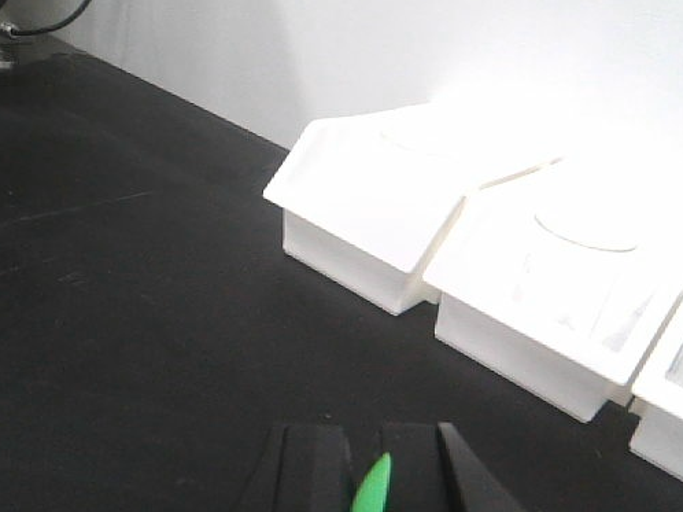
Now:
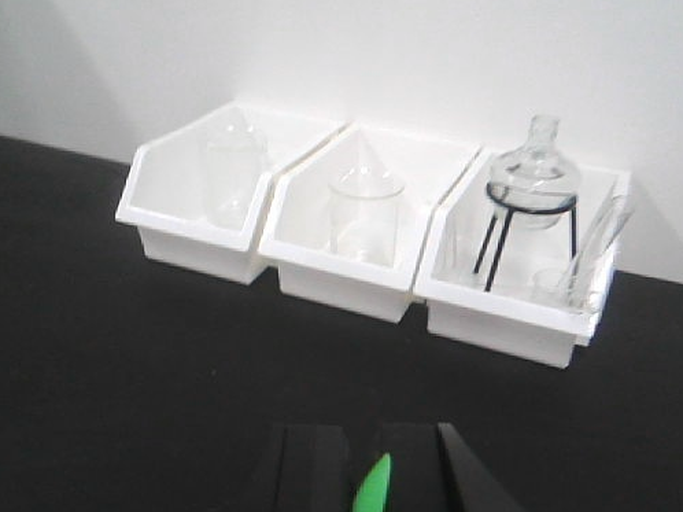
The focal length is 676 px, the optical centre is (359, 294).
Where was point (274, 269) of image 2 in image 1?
[434, 306]
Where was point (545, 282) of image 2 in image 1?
out of view
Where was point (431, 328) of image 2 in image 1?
[636, 446]
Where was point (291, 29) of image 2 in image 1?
[528, 28]
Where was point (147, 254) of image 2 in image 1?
[285, 247]
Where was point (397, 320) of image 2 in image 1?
[585, 418]
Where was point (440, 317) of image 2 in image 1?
[657, 435]
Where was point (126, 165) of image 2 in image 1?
[290, 149]
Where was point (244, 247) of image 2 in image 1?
[406, 268]
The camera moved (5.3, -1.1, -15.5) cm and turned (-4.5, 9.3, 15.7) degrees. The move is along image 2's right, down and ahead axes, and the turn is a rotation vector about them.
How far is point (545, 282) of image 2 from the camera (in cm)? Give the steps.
Same point in image 1: out of view, so can't triangulate
Depth ≈ 62.8 cm
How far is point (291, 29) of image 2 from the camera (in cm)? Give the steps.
Same point in image 1: (528, 28)
Lens distortion: small
Corrected for the turn = (528, 28) rotated by (4.5, -9.3, -15.7) degrees = (334, -51)
Parallax in y = -51 − 29 = -80 px
Pixels from centre = -51 − 294 = -345 px
Depth = (focal length × move down − pixels from centre × move ahead) ÷ parallax = (676 × (-1.1) − (-345) × (-15.5)) ÷ (-80) = (-743.6 − 5347.5) ÷ (-80) = -6091.1 ÷ (-80) = 76.1 cm
